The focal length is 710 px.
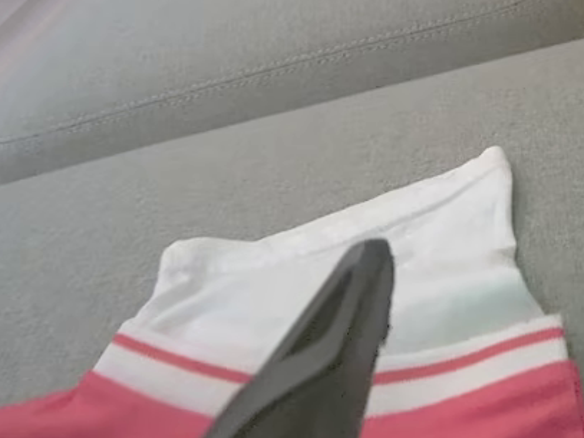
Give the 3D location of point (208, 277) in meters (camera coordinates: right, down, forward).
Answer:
(-0.029, 0.022, 0.290)

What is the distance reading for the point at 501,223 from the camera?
24.6 cm

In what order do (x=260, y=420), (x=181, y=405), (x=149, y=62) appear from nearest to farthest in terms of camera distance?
(x=260, y=420) < (x=181, y=405) < (x=149, y=62)

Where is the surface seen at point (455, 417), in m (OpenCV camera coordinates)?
(0.044, 0.055, 0.194)

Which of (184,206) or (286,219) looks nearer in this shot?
(286,219)

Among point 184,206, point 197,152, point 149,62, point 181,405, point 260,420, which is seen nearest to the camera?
point 260,420

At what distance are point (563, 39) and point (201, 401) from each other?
0.394m

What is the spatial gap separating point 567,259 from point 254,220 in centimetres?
14.6

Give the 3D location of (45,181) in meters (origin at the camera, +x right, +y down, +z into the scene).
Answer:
(-0.138, -0.022, 0.478)

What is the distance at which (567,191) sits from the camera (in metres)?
0.251

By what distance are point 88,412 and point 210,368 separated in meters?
0.046

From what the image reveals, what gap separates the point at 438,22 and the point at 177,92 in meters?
0.212

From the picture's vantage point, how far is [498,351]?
199mm

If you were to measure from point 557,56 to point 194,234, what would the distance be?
199mm

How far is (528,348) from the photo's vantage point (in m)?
0.194

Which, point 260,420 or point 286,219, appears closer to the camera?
point 260,420

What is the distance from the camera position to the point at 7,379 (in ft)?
1.024

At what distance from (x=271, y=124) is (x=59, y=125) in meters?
0.283

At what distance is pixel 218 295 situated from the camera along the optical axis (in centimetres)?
27.9

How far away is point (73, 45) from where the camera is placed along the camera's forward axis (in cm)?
70.3

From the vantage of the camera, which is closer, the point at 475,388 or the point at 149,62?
the point at 475,388

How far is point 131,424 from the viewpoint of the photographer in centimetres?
25.1

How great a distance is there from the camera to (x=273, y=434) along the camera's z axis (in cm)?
7.9
